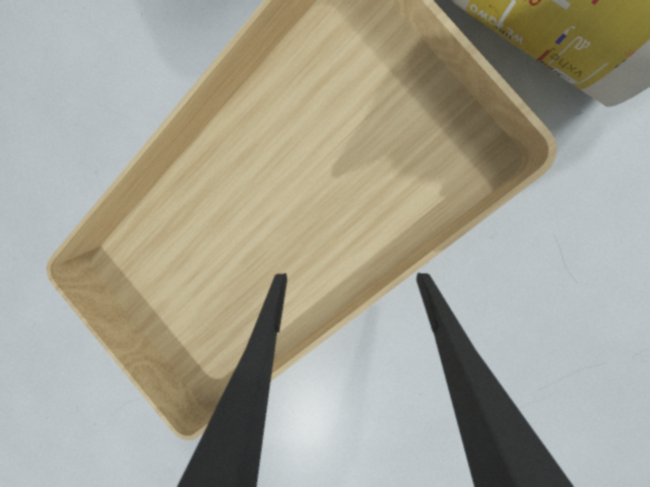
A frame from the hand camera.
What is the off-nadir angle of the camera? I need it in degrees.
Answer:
14 degrees
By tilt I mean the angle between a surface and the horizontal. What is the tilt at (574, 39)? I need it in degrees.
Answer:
63 degrees
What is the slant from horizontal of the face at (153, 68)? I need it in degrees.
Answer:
0 degrees
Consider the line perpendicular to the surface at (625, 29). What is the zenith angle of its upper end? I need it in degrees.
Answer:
41 degrees
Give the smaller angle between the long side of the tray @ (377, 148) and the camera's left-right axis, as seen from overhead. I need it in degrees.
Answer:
41 degrees
